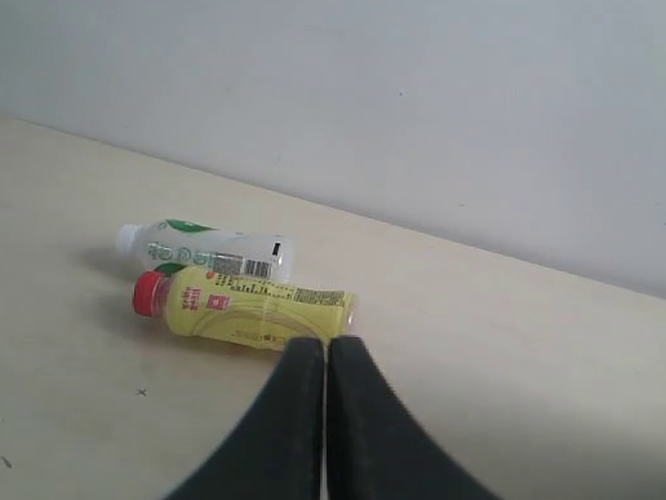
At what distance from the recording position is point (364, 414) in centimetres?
8.9

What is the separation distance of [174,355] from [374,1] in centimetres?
42.6

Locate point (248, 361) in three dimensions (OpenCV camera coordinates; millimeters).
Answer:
(-75, 97, 568)

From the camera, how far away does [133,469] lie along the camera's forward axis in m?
0.463

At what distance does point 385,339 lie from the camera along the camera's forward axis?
0.611 metres

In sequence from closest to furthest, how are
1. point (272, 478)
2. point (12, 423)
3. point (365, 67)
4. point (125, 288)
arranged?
point (272, 478), point (12, 423), point (125, 288), point (365, 67)

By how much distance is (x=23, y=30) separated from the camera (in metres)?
0.898

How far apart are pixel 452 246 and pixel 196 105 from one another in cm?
38.7

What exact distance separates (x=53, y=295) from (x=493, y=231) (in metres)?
0.492

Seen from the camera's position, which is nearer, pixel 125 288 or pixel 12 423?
pixel 12 423

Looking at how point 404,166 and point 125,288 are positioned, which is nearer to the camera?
point 125,288

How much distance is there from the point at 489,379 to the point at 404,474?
1.725 ft

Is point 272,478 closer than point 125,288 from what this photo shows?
Yes

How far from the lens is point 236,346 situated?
58.1 centimetres

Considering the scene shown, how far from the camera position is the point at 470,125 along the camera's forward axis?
2.340ft

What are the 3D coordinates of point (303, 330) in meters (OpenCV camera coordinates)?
(-0.024, 0.067, 0.538)

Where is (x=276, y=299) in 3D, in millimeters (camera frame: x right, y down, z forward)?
(-48, 42, 548)

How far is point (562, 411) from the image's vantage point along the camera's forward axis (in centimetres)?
55.1

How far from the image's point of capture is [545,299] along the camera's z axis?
0.689m

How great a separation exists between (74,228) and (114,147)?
0.767 feet

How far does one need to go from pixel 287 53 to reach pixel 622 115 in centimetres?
37.9

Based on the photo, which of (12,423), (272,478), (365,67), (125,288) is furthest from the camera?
(365,67)

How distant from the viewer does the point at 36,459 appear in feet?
1.518
